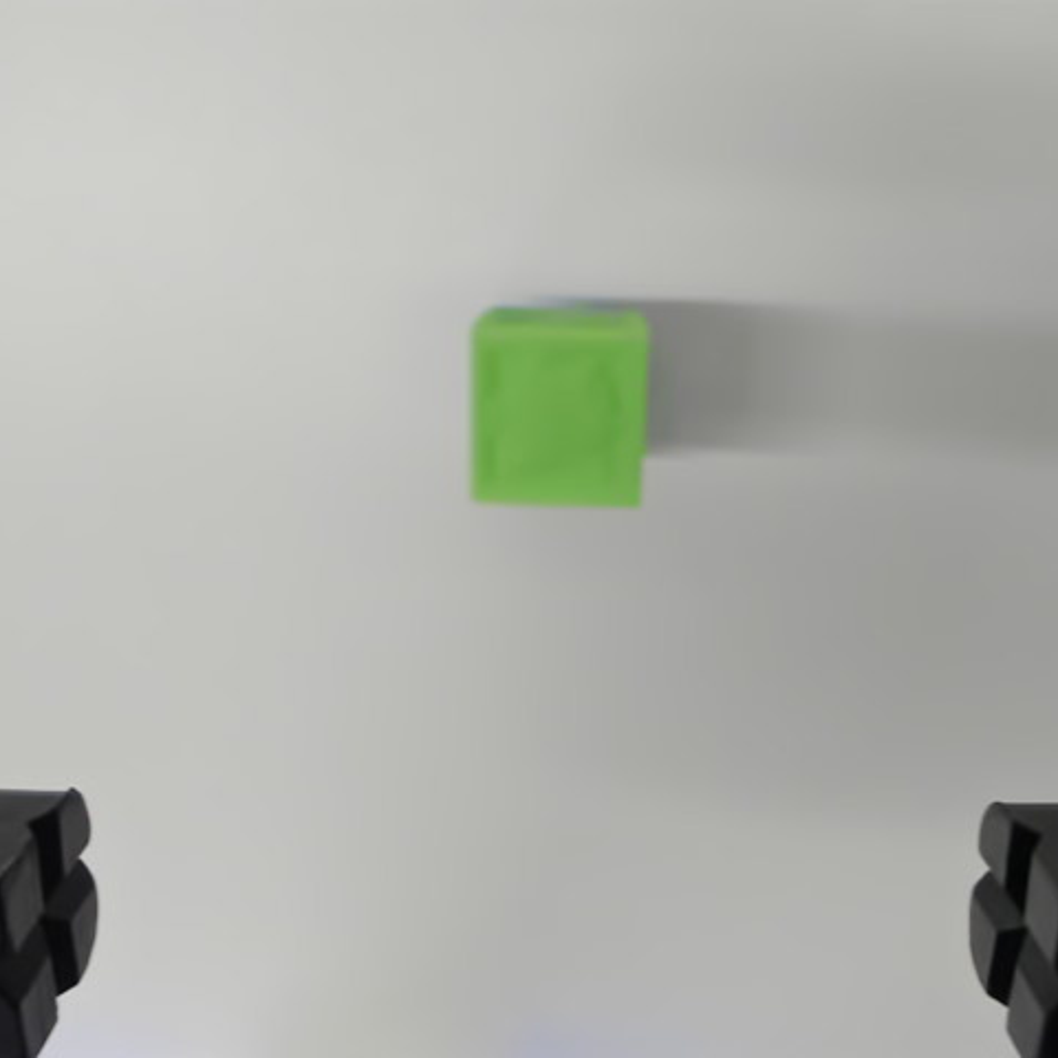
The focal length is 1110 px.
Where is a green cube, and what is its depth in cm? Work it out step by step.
Pixel: (556, 373)
Opposite edges: (475, 404), (645, 410)
Size in the image = √((645 − 475)² + (410 − 404)²) = 170 px
Actual size ≈ 5.2 cm
Distance from the camera = focal length × actual size ÷ size in the image = 1110 × 5.2 ÷ 170 = 34.0 cm
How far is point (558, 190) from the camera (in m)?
0.423
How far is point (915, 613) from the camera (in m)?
0.466
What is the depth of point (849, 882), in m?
0.500
